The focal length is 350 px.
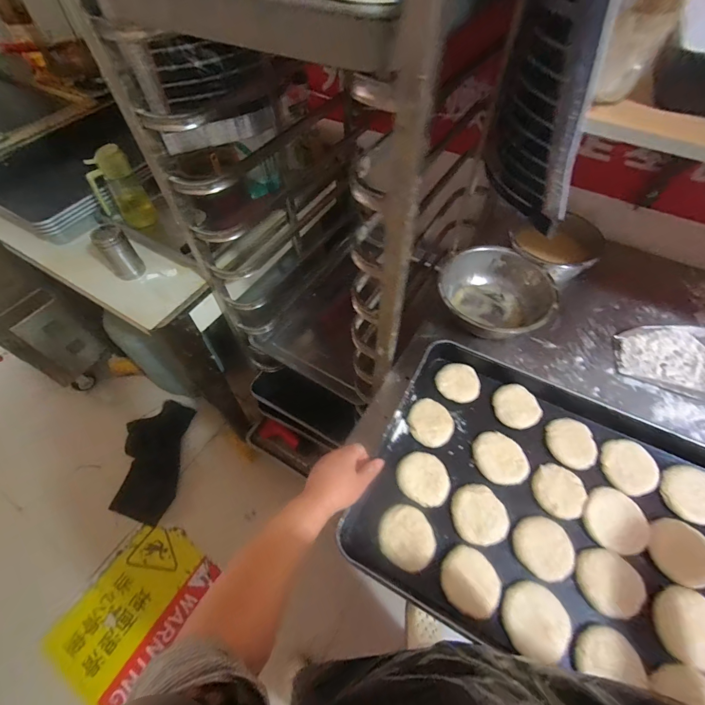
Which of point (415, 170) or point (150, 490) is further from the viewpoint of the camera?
point (150, 490)

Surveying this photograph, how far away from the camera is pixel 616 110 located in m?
0.472

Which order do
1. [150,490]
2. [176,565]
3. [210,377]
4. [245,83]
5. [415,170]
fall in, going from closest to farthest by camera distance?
[415,170] → [245,83] → [210,377] → [176,565] → [150,490]

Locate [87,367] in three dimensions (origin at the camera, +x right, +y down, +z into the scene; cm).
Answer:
(-121.6, 6.8, 159.5)

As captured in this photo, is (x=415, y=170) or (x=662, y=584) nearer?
(x=415, y=170)

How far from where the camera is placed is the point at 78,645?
1.132 meters

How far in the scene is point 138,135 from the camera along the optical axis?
0.534 m

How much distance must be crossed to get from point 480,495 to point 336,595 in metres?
0.941

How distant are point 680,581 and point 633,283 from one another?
1.974 feet

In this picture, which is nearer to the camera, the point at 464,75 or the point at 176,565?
the point at 464,75

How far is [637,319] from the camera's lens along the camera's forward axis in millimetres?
735

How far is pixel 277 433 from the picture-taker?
124.3 centimetres

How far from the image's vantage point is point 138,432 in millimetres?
1521

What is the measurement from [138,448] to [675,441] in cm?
174.3

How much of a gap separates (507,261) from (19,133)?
4.834ft

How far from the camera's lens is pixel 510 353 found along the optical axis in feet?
2.276

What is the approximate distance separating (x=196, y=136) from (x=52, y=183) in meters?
0.837

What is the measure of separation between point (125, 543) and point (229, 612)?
52.06 inches

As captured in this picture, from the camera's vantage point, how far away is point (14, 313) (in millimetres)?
1275

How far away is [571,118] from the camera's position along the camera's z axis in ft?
1.228

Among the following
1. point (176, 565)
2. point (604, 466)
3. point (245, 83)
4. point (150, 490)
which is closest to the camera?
point (604, 466)

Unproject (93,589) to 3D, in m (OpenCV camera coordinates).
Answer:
(-0.909, 0.832, 1.217)

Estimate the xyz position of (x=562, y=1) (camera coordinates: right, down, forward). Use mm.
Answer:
(199, -334, 330)
